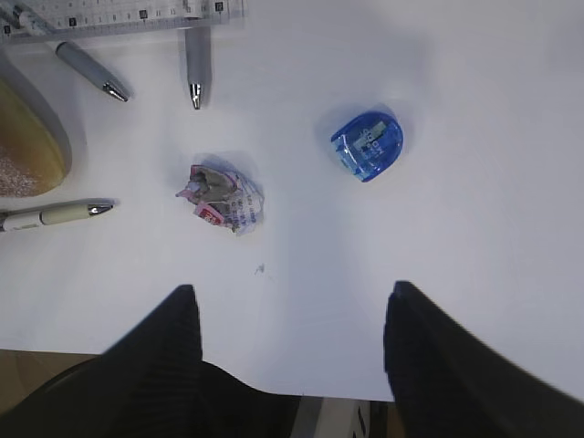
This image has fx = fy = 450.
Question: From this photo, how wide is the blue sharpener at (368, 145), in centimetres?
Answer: around 3.9 centimetres

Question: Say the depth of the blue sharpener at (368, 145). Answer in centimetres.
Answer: around 26.8 centimetres

